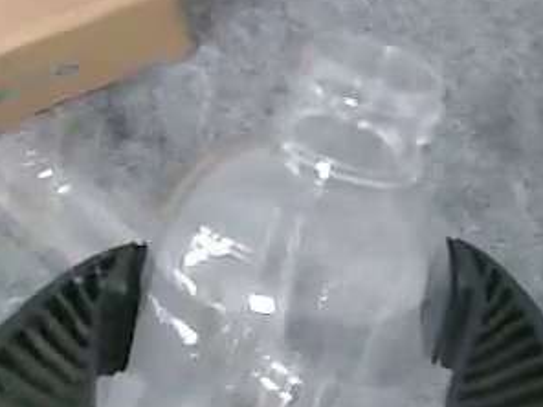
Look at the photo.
The spot at pixel [155, 319] sits 12.6cm from the camera.
In this image, the depth of the spot at pixel [542, 153] is roughly 25.5cm.
The estimated distance from the spot at pixel [364, 28] to the spot at pixel [529, 87] is 5.4cm.
